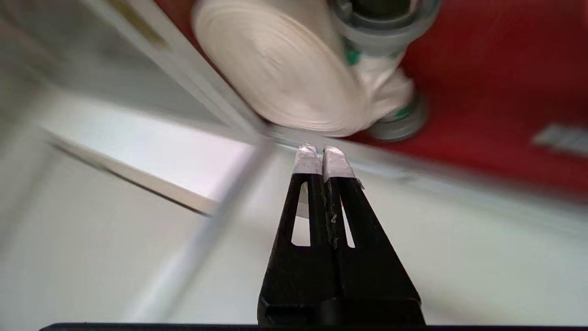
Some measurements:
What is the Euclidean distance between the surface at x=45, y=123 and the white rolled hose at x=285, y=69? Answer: about 947 millimeters
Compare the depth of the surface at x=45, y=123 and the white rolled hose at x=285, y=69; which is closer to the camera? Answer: the white rolled hose at x=285, y=69
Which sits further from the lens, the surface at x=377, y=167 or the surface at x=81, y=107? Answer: the surface at x=81, y=107
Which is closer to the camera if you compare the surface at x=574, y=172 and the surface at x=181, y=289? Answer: the surface at x=574, y=172
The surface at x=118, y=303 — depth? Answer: about 643 millimeters
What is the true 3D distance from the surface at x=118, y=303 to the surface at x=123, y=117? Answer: about 455 millimeters
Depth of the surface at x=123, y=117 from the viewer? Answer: about 790 millimeters
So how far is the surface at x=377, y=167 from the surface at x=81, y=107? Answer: about 881 millimeters
